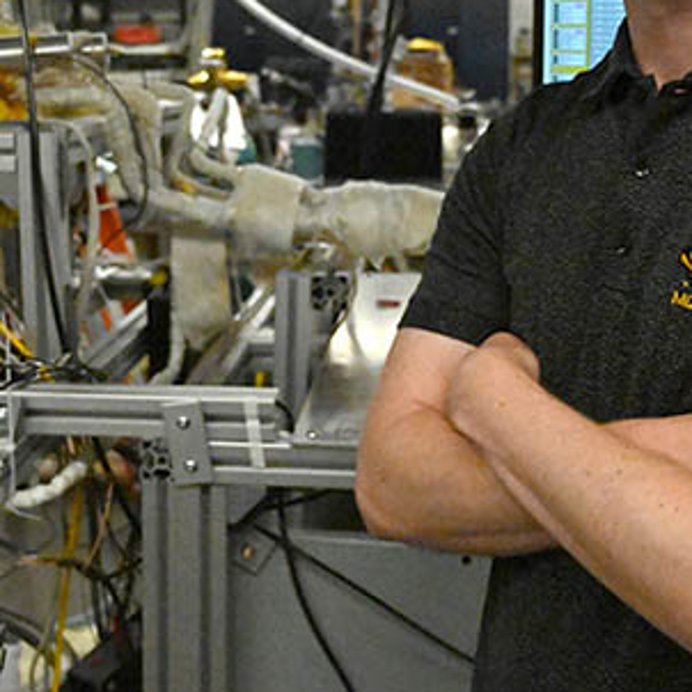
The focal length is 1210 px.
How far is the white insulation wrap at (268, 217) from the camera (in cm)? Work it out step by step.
Edges: (267, 166), (267, 256)
Physical size: about 13.0 cm
Apparent size = 256 - 166 = 90 px
Distance from the camera = focal length * physical size / apparent size = 1210 * 13.0 / 90 = 174.8 cm
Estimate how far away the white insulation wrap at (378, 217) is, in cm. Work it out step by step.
Edges: (298, 215), (436, 227)
Physical size: about 20.4 cm
Apparent size = sqrt((436 - 298)^2 + (227 - 215)^2) = 139 px
Distance from the camera = focal length * physical size / apparent size = 1210 * 20.4 / 139 = 177.6 cm
